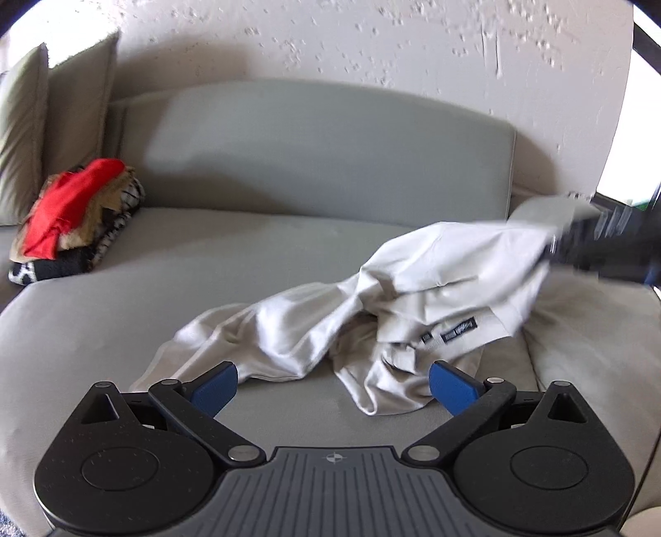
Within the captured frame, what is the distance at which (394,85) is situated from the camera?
1.744 feet

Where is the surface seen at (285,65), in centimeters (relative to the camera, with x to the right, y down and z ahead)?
(-11.4, -48.2, 52.5)

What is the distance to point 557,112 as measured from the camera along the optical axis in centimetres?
48.8

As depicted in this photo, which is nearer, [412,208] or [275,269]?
[275,269]

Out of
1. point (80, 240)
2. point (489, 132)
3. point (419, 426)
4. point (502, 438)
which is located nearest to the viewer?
point (502, 438)

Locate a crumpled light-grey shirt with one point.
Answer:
[396,313]

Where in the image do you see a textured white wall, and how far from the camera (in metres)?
(330, 37), 0.478 metres

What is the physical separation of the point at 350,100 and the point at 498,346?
0.47 meters

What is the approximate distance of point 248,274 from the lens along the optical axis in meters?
0.39

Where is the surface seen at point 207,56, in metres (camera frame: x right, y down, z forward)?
(-0.302, -0.537, 0.505)

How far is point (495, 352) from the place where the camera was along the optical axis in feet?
1.07

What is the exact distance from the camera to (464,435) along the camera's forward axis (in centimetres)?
6.4

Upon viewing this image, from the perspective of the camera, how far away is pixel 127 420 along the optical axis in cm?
6.3

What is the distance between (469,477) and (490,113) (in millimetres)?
713

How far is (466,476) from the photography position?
0.164 ft

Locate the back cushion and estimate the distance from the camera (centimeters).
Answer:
[330, 152], 51.0 centimeters

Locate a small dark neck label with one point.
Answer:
(459, 328)

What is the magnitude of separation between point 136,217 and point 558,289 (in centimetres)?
75.5

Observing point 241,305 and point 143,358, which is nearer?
point 143,358

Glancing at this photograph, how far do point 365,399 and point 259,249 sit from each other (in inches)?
10.62

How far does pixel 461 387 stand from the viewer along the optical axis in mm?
108
